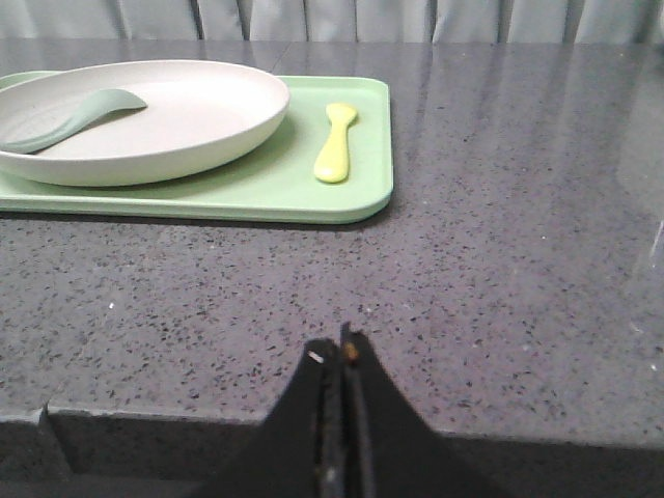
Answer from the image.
What's the depth to the spot at pixel [331, 25] (inches)? A rough figure will do. Spell it out. twenty-eight inches
From the viewpoint of this shot, is the spot at pixel [18, 476] under 14 inches away? yes
Which sits further from the lens, the spot at pixel [585, 433] or the spot at pixel [77, 150]? the spot at pixel [77, 150]
How far off is the spot at pixel [584, 181] from whoever took this picture (inches)? A rough figure will do. Spell it out. thirteen inches
Which object has the greater depth, the spot at pixel [95, 478] or the spot at pixel [182, 256]? the spot at pixel [182, 256]
Quick check: how far is the spot at pixel [182, 256] from the spot at pixel [95, 478] (inches)? A rough figure will do. Spell it out. four inches
Between the spot at pixel [331, 25] and the spot at pixel [585, 433], how far is it (inches)? A rough figure will do. Spell it out. twenty-five inches
